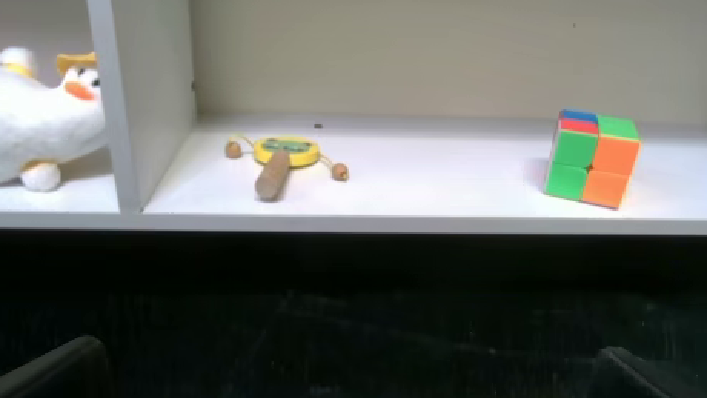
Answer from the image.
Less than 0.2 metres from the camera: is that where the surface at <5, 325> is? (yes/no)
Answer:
no
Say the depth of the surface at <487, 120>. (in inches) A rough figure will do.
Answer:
19 inches
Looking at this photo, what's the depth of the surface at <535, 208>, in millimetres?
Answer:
343 millimetres
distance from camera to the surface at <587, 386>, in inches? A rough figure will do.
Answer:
13 inches
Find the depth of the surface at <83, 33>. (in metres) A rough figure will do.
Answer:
0.42 metres
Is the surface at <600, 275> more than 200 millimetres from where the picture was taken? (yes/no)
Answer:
yes
